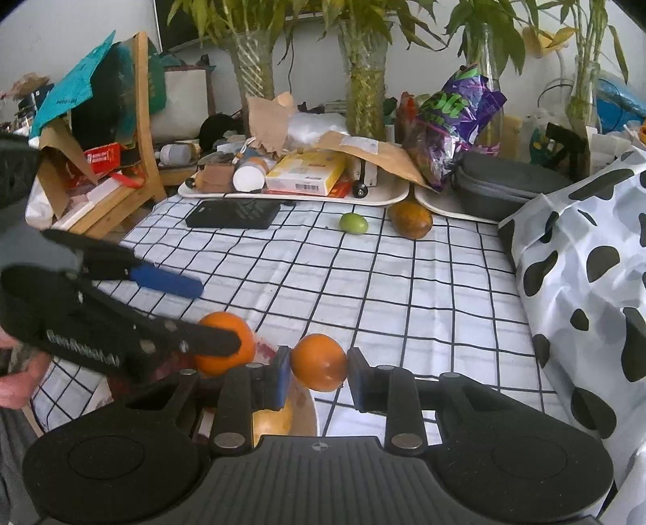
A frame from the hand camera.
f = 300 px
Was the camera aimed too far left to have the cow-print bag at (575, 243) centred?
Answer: yes
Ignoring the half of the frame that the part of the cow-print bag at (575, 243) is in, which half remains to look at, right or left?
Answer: left
